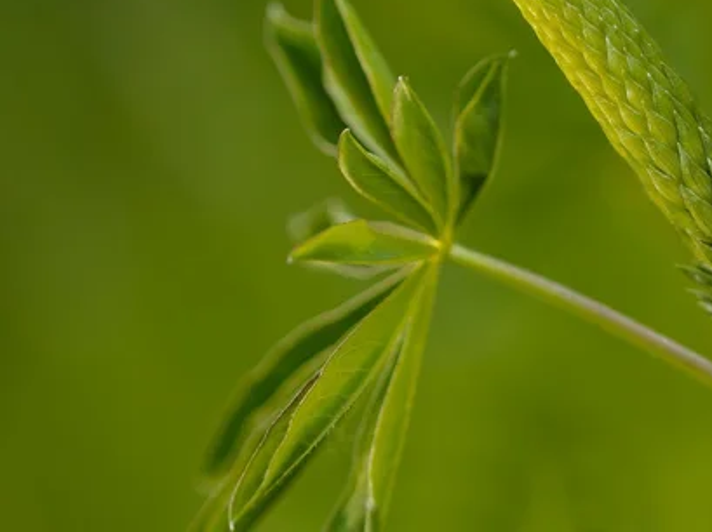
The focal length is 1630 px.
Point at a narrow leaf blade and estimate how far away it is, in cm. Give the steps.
Pixel: (321, 405)
Edge pixels: (232, 524), (422, 273)
Size in pixels = sqrt((422 - 232)^2 + (524 - 273)^2) = 315 px
Physical size: about 4.4 cm
Distance = focal length * physical size / size in pixels = 1630 * 4.4 / 315 = 22.8 cm
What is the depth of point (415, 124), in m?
0.233
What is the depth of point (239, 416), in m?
0.247
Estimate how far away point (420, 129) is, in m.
0.234
